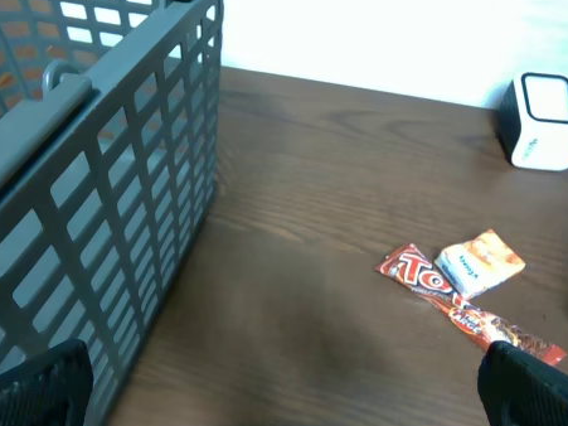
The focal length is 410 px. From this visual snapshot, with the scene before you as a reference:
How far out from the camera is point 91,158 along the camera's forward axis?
0.179m

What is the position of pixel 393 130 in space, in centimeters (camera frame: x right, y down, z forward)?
(16.0, -12.1, 60.1)

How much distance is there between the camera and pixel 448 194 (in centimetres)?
51.7

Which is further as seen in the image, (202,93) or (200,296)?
(200,296)

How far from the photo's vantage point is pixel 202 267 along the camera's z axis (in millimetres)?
425

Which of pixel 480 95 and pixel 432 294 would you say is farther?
pixel 480 95

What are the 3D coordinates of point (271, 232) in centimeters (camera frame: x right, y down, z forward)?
(-1.4, 2.2, 46.1)

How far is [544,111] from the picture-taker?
53.4 centimetres

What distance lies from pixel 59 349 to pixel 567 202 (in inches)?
23.52

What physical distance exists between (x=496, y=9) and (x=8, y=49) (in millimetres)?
599

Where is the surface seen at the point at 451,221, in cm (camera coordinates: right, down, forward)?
(20.0, 1.0, 48.8)

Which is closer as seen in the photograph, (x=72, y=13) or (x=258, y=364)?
(x=258, y=364)

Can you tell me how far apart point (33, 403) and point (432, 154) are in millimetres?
565

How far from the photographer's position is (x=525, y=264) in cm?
45.0

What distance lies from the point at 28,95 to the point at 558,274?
619mm

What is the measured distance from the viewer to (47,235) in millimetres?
163

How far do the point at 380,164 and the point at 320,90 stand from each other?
0.189 m

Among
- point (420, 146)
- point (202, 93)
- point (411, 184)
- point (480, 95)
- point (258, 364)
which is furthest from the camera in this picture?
point (480, 95)

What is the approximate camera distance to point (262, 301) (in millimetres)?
403

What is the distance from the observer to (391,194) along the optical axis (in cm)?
51.2

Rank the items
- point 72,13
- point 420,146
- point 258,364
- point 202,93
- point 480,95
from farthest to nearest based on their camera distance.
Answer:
1. point 480,95
2. point 420,146
3. point 72,13
4. point 258,364
5. point 202,93

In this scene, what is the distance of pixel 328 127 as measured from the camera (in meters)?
0.595

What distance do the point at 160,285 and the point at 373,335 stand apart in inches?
7.90
